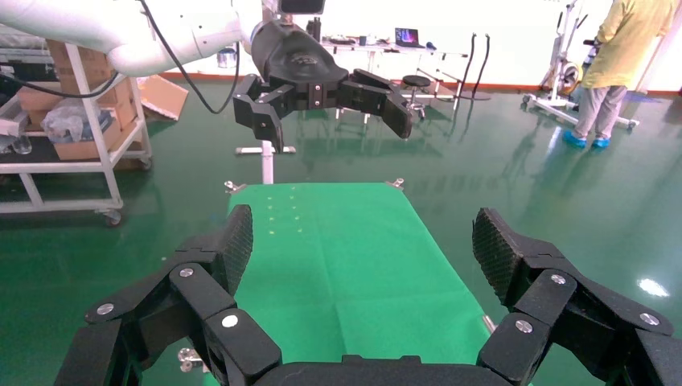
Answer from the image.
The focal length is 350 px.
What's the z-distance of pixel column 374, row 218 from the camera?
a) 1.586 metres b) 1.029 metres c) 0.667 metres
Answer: b) 1.029 metres
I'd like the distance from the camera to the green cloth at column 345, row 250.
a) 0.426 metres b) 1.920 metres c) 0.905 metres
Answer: c) 0.905 metres
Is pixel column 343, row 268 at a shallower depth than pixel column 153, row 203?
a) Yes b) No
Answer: a) Yes
